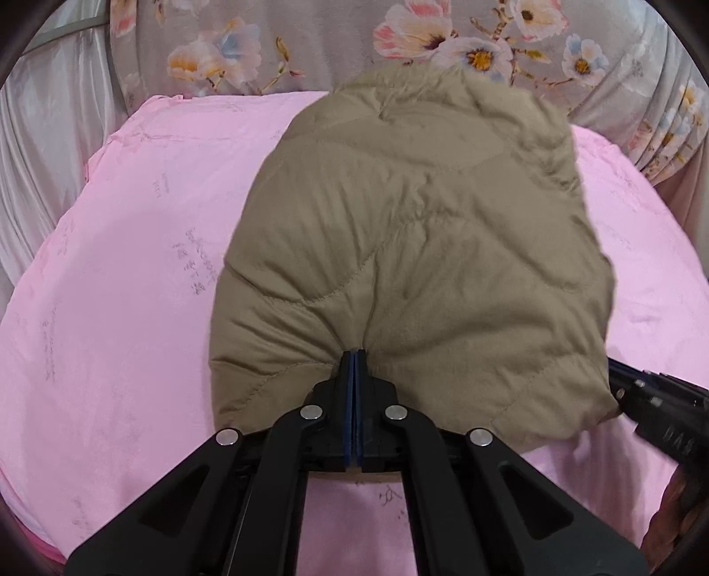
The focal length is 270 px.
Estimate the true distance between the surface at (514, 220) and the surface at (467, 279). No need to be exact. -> 4 cm
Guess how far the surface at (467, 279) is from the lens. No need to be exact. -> 10 cm
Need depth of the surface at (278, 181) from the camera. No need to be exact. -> 13 cm
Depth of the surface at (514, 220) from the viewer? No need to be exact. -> 10 cm
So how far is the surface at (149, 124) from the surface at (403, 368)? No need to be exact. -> 65 cm
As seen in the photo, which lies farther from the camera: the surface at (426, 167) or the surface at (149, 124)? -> the surface at (149, 124)
